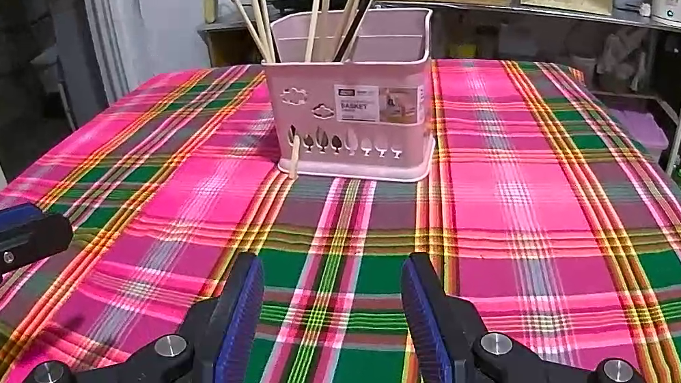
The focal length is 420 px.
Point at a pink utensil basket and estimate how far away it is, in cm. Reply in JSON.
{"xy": [360, 116], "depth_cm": 36.1}
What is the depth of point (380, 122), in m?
0.36
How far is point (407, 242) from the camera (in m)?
0.30
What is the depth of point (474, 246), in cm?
28.5
